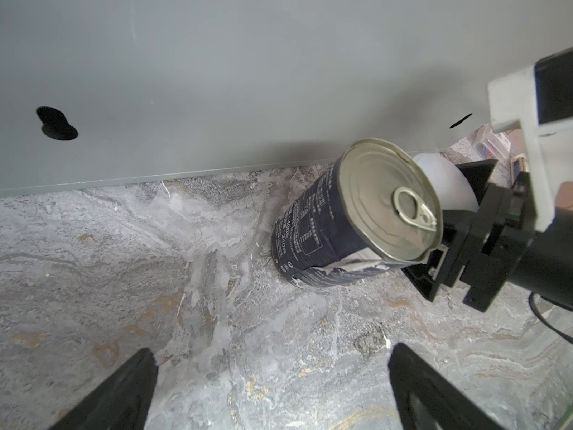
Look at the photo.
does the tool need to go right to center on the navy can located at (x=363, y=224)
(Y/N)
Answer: Y
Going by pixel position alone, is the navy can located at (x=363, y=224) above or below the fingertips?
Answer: Above
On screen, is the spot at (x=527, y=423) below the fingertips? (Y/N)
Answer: Y
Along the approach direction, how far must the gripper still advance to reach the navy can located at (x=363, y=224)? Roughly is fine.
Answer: Roughly 5 centimeters
